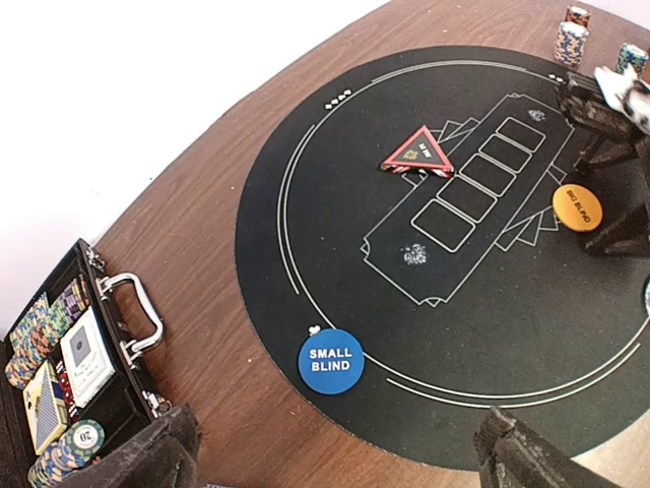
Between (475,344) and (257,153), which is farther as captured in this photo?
(257,153)

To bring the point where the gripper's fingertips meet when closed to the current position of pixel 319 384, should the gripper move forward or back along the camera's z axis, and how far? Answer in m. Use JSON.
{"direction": "forward", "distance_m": 0.140}

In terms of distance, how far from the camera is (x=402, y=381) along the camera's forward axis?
0.223 meters

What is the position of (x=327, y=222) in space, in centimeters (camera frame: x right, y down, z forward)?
(-0.6, -2.9, 30.2)

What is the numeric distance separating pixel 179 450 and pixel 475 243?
0.247 meters

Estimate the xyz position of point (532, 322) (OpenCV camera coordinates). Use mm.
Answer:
(144, 50, 218)

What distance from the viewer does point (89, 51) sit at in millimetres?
274

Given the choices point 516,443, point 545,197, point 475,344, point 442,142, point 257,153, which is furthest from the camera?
point 257,153

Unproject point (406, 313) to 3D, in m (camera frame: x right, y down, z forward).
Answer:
(0.053, 0.043, 0.246)

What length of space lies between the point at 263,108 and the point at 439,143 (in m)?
0.238

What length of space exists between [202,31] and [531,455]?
1.660 ft

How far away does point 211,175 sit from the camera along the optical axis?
37.7cm

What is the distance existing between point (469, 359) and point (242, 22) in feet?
1.604

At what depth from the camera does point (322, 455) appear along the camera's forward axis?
0.212m

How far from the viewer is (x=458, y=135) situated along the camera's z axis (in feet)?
1.035

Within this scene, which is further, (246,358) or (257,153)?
(257,153)

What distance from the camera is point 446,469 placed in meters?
0.188

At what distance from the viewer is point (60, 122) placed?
0.293 m

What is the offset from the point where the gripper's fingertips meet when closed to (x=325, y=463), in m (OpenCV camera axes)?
(-0.007, 0.092, 0.116)

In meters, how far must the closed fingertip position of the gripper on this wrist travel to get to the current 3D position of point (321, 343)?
0.156

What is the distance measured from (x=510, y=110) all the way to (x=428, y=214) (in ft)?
0.560

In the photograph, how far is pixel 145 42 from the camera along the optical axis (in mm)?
319

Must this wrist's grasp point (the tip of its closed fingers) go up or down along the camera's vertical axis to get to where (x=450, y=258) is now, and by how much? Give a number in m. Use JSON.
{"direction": "up", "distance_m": 0.050}

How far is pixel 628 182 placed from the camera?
0.799 ft

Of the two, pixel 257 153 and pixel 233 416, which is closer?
pixel 233 416

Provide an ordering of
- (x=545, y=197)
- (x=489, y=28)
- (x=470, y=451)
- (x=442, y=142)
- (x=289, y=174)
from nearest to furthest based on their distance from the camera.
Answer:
(x=470, y=451) → (x=545, y=197) → (x=442, y=142) → (x=289, y=174) → (x=489, y=28)

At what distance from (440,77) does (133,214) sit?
42.1cm
